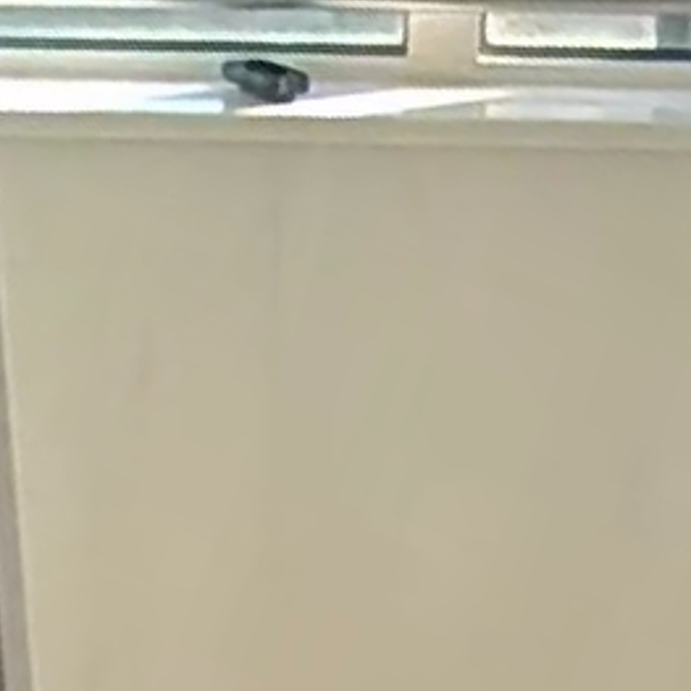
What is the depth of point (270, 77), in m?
1.720
